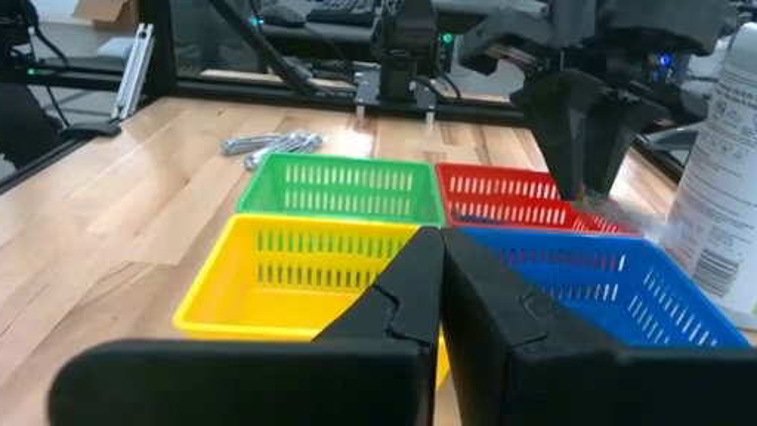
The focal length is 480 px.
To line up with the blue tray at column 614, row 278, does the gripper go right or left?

Right

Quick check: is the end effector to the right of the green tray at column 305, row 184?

Yes

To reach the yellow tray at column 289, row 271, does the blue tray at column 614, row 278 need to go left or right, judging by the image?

Left

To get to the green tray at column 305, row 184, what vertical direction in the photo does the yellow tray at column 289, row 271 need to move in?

Up

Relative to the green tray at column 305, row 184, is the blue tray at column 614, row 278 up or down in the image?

Down

